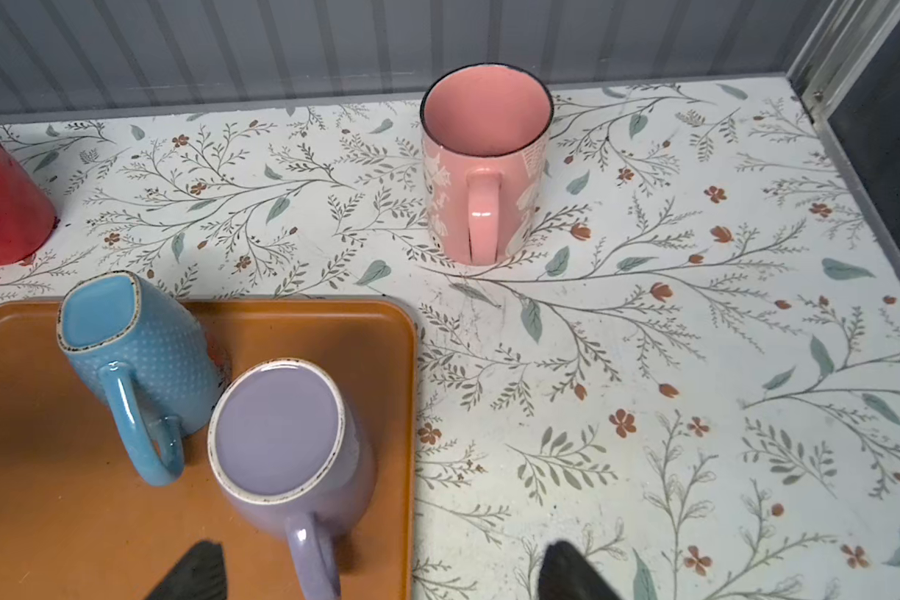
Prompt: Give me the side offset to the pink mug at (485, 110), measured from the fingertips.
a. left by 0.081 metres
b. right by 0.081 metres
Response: b.

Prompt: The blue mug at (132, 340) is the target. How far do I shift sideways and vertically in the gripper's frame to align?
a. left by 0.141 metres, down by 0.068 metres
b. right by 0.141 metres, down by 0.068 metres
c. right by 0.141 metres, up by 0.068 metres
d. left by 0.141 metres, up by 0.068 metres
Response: a.

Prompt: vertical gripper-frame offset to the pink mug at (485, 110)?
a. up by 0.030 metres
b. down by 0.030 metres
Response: a.

